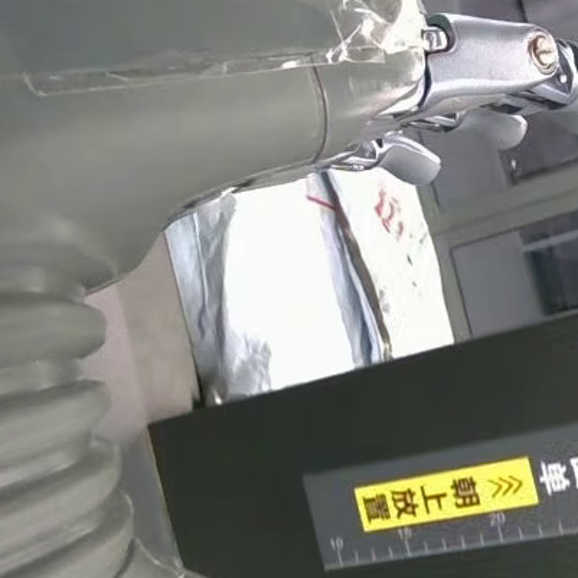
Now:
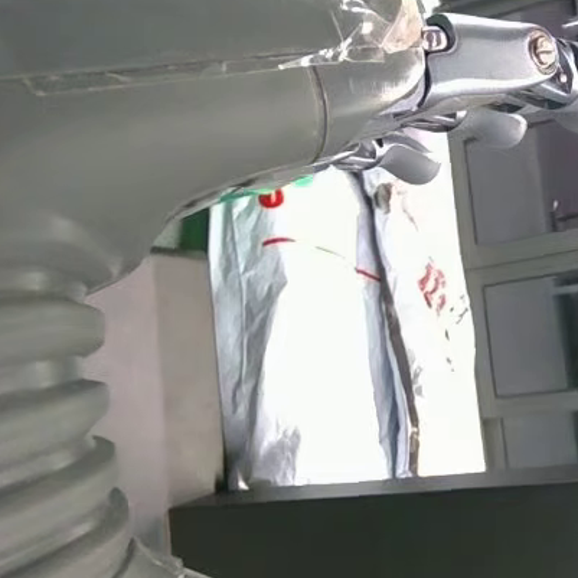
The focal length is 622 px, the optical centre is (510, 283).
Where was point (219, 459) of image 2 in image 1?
[193, 381]
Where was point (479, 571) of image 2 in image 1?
[453, 424]
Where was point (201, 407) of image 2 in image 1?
[167, 331]
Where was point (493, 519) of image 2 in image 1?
[460, 373]
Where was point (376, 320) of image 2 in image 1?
[336, 247]
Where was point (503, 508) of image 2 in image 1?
[468, 360]
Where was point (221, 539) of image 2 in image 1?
[203, 444]
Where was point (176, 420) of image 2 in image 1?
[144, 342]
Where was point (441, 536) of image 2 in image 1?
[413, 399]
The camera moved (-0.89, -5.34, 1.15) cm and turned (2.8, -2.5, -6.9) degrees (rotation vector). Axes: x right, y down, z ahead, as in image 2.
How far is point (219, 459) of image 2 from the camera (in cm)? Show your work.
Match in image 1: (193, 381)
Lens distortion: small
Without the rotation = (193, 381) rotated by (-2.8, 2.5, 6.9) degrees = (213, 373)
Disparity in y = 373 - 459 = -86 px
Pixels from centre = 373 - 283 = 90 px
Depth = (focal length × move down - pixels from centre × move ahead) / disparity = (622 × (-5.34) - 90 × 1.15) / (-86) = (-3321.48 - 103.5) / (-86) = -3424.98 / (-86) = 39.8 cm
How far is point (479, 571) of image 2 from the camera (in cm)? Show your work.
Match in image 1: (453, 424)
Lens distortion: small
Without the rotation = (453, 424) rotated by (-2.8, 2.5, 6.9) degrees = (461, 449)
Disparity in y = 449 - 571 = -122 px
Pixels from centre = 449 - 283 = 166 px
Depth = (focal length × move down - pixels from centre × move ahead) / disparity = (622 × (-5.34) - 166 × 1.15) / (-122) = (-3321.48 - 190.9) / (-122) = -3512.38 / (-122) = 28.8 cm
